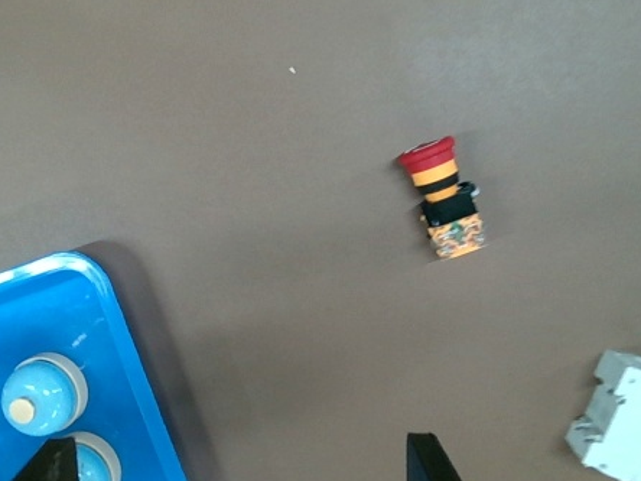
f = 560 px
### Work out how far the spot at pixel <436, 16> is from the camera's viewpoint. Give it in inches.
15.1

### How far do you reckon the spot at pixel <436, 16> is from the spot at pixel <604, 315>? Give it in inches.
9.3

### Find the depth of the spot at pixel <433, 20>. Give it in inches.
15.1

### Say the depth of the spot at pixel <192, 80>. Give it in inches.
15.8

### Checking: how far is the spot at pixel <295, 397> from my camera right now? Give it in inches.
16.9

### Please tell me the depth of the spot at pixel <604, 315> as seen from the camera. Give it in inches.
15.9

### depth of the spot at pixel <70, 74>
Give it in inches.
16.0

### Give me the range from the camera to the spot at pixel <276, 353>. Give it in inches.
16.8

